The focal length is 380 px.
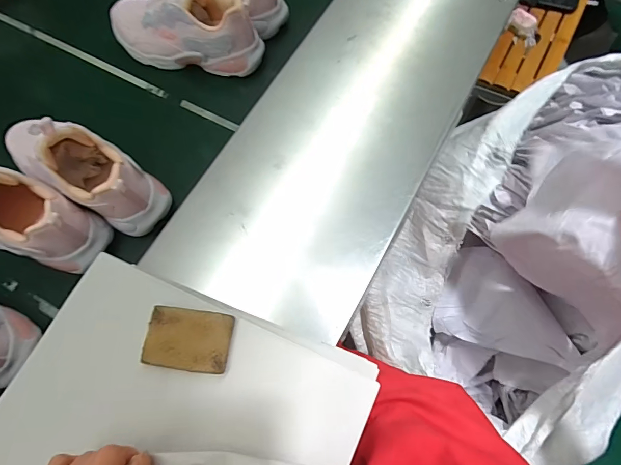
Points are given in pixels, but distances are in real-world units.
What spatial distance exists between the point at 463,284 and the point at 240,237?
782mm

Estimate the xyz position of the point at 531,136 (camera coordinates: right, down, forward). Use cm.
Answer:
(35.8, -15.5, 61.5)

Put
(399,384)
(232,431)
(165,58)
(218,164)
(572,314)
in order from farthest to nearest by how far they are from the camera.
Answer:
(218,164)
(572,314)
(165,58)
(399,384)
(232,431)

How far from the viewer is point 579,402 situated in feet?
1.796

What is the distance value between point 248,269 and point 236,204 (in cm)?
23.7

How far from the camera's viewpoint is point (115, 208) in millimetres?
423

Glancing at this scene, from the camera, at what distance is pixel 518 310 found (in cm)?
62.3

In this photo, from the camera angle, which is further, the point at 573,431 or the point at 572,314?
the point at 572,314

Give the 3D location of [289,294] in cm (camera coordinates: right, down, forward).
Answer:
(-7.6, 22.1, 135.5)

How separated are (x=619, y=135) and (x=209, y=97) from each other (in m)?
0.527

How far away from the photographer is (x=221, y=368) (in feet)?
1.050

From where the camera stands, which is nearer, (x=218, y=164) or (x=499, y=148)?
(x=499, y=148)

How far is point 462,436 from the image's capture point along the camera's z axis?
401mm

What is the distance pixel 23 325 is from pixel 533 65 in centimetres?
95.6

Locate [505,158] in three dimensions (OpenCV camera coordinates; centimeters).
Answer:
(28.3, -10.6, 54.9)

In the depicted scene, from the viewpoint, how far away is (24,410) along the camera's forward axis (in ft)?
1.087

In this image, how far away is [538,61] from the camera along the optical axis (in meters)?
0.783

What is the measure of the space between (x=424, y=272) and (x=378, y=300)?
11.4cm

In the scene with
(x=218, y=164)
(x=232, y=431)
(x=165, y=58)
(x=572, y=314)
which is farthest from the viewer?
(x=218, y=164)

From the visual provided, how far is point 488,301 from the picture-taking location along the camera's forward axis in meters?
0.642

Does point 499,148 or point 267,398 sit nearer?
point 267,398

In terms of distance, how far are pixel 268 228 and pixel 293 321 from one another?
0.356 m

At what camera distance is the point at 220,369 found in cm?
32.0
